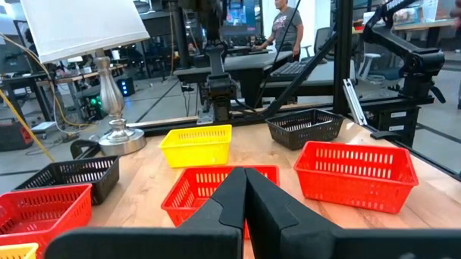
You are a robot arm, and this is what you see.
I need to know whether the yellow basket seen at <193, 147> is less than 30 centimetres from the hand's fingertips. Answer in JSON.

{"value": false}

